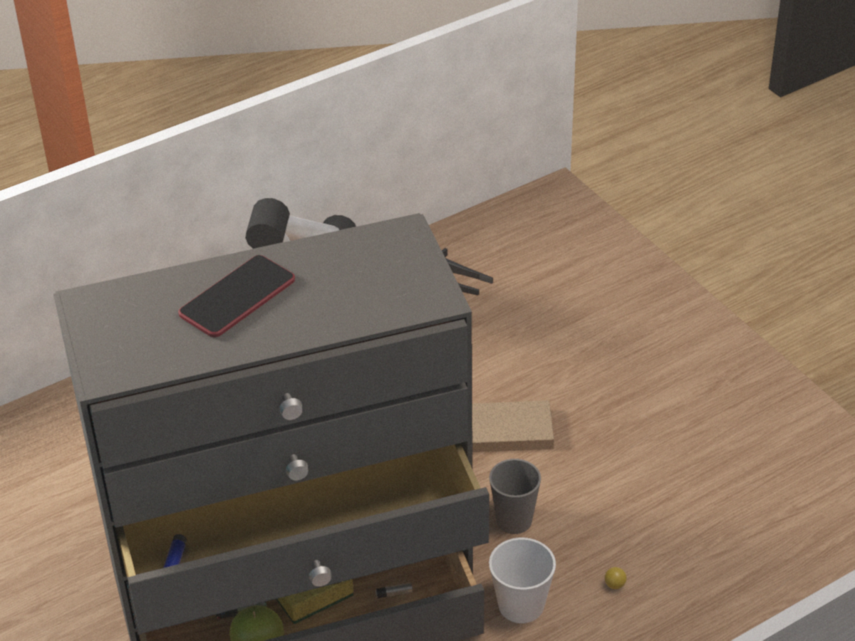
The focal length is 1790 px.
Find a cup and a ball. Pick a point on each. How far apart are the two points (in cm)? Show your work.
Cup: pixel (514, 493), depth ≈ 260.2 cm
Ball: pixel (615, 577), depth ≈ 248.5 cm
Difference in the image plane ≈ 17.1 cm
Depth difference = 260.2 - 248.5 = 11.7 cm
Total distance = √(difference in the image plane² + depth difference²) = √(17.1² + 11.7²) = 20.7 cm
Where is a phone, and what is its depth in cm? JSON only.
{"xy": [236, 295], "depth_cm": 215.9}
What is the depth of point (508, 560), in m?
2.47
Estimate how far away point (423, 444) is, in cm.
225.1
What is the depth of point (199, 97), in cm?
491.3
